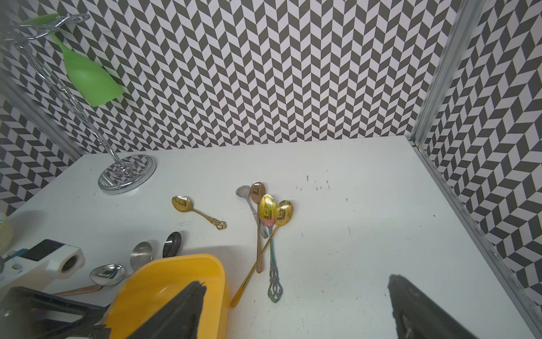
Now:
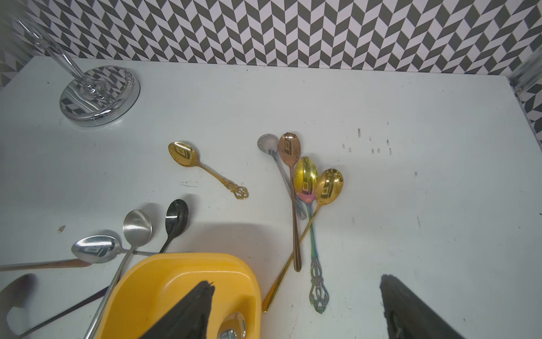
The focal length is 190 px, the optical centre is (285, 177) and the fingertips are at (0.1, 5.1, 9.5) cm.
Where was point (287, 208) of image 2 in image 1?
[254, 231]
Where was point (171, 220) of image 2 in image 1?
[169, 244]
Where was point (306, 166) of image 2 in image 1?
[267, 200]
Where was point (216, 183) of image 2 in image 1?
[203, 221]
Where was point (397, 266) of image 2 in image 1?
[334, 262]
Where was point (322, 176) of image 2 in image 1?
[278, 205]
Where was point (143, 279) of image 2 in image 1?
[143, 282]
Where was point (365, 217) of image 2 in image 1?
[311, 231]
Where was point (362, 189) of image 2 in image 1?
[309, 213]
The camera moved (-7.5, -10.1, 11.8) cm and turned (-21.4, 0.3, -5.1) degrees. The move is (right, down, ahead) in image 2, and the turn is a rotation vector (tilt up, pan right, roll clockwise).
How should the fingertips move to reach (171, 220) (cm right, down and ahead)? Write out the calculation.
Same point in image 1: (169, 244)
Lens distortion: small
Without the rotation = (169, 244) rotated by (21.4, -0.3, 5.1) degrees = (171, 161)
Shift in y = 161 - 220 = -59 px
Pixels from centre = 161 - 177 = -16 px
Depth = (focal length × move down - pixels from centre × move ahead) / shift = (190 × (-10.1) - (-16) × 11.8) / (-59) = (-1919 - (-188.8)) / (-59) = -1730.2 / (-59) = 29.3 cm
Right of the camera ≈ -17.8 cm
Down from the camera ≈ 6.2 cm
Offset = (right, down, depth) - fingertips = (-17.8, 6.2, 29.3) - (0.1, 5.1, 9.5) = (-17.9, 1.1, 19.8) cm
Between the fingers? no
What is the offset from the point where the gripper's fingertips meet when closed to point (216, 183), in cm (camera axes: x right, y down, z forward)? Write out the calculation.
Same point in image 1: (203, 221)
Lens distortion: small, but non-square pixels can throw off triangulation
Estimated depth ≈ 33.2 cm
Right of the camera ≈ -12.2 cm
Down from the camera ≈ 1.0 cm
Offset = (right, down, depth) - fingertips = (-12.2, 1.0, 33.2) - (0.1, 5.1, 9.5) = (-12.3, -4.1, 23.7) cm
Between the fingers? no
